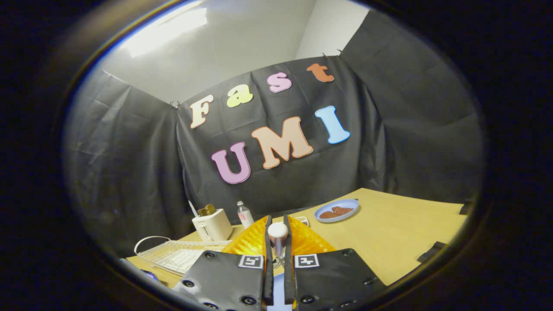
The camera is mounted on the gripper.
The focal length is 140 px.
Would you say the surface at (216, 121) is behind the surface at (327, 234), depth-wise, from the camera's view? Write 1 for yes and 0 for no.
1
how far the surface at (305, 95) from the surface at (210, 212)
1127 millimeters
Please report the distance between the lens and the surface at (207, 175).
1033 millimeters
How far is the surface at (221, 97) from where the picture was taken?
1114 millimeters
How far into the scene is the surface at (210, 212), counting from the camera?
615 millimeters
Distance from camera to the surface at (203, 218): does it exceed 300 millimeters? Write 1 for yes and 0 for no.
1
depth of the surface at (305, 95)
1003 millimeters
